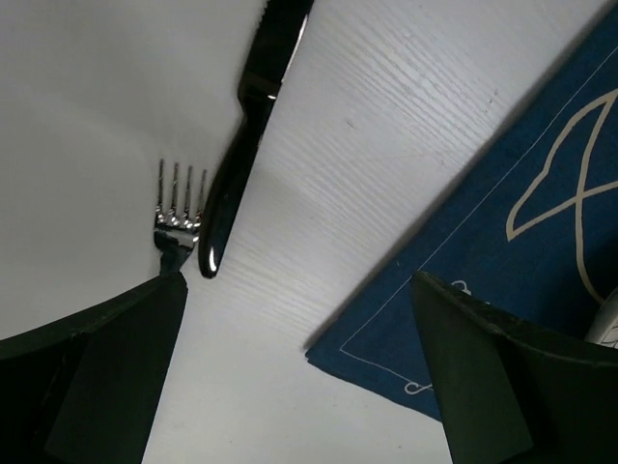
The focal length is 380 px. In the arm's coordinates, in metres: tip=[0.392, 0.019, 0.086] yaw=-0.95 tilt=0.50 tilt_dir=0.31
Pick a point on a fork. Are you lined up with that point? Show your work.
Fork: pixel (177, 232)
Going straight down, the gripper lands at: (280, 216)
Offset right in the picture: about -0.057 m
Offset up in the picture: about -0.006 m
Picture right, in the arm's axes = (cos(yaw), sin(yaw)) = (cos(-0.95), sin(-0.95)) = (0.582, -0.813)
Picture up, in the arm's axes = (-sin(yaw), cos(yaw)) = (0.813, 0.582)
Move = offset right * picture right + offset up * picture up = -0.057 * (0.582, -0.813) + (-0.006) * (0.813, 0.582) = (-0.038, 0.043) m
New position = tip + move = (0.392, 0.019) + (-0.038, 0.043) = (0.354, 0.062) m
Length of the move = sqrt((-0.038)^2 + 0.043^2) = 0.057 m
Lined up (within 0.02 m)? 0.057 >= 0.02, so no
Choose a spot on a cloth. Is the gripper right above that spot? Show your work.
Cloth: pixel (522, 237)
Going straight down, the gripper lands at: (280, 216)
Offset right in the picture: about 0.156 m
Offset up in the picture: about -0.023 m
Picture right, in the arm's axes = (cos(yaw), sin(yaw)) = (cos(-0.95), sin(-0.95)) = (0.582, -0.813)
Picture up, in the arm's axes = (-sin(yaw), cos(yaw)) = (0.813, 0.582)
Move = offset right * picture right + offset up * picture up = 0.156 * (0.582, -0.813) + (-0.023) * (0.813, 0.582) = (0.072, -0.140) m
New position = tip + move = (0.392, 0.019) + (0.072, -0.140) = (0.464, -0.121) m
Length of the move = sqrt(0.072^2 + (-0.140)^2) = 0.157 m
Lined up (within 0.02 m)? 0.157 >= 0.02, so no
